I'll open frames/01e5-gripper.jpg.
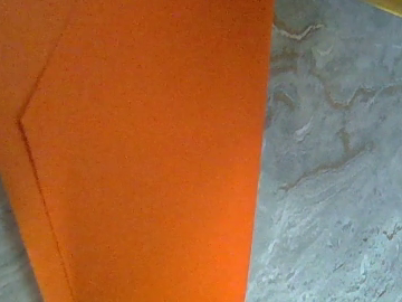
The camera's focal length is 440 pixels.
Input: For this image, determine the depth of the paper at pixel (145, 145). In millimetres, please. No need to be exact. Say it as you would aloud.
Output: sixty-nine millimetres
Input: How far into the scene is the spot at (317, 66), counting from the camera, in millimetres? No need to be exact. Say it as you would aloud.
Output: one hundred eight millimetres
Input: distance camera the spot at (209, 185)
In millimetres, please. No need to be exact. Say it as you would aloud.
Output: seventy-nine millimetres
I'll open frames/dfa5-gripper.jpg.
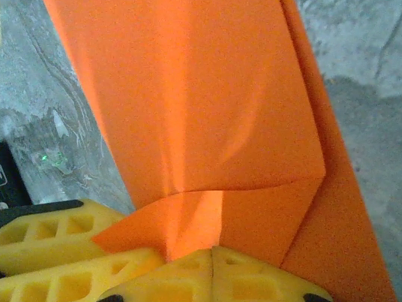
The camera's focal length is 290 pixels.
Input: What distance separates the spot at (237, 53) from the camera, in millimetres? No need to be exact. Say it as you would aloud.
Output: sixty-one millimetres
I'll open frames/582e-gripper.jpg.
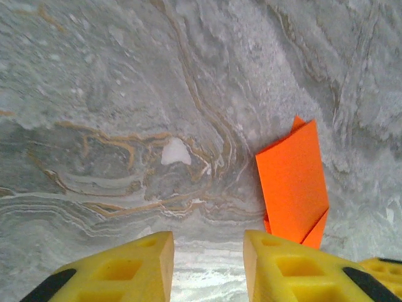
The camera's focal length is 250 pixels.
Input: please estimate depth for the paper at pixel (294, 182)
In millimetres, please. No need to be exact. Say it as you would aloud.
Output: two hundred nineteen millimetres
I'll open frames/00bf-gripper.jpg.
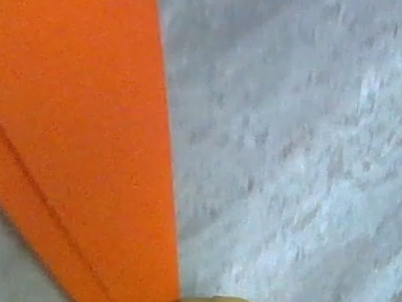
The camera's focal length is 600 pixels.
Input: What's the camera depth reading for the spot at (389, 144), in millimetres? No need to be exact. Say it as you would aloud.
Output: one hundred twenty-eight millimetres
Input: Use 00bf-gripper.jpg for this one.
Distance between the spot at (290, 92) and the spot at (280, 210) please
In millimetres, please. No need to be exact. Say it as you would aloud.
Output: twenty-one millimetres
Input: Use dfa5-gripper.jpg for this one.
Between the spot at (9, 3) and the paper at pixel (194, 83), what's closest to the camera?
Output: the paper at pixel (194, 83)
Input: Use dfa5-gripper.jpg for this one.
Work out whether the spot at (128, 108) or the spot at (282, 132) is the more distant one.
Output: the spot at (128, 108)
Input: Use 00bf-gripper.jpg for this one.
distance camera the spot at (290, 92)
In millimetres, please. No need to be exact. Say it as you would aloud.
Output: one hundred millimetres
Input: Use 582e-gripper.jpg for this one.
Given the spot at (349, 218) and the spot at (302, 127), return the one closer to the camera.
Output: the spot at (302, 127)
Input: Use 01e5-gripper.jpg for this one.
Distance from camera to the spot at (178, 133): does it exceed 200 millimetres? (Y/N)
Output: N
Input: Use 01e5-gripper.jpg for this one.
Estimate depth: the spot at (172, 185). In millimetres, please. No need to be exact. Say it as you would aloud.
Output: seventy-three millimetres
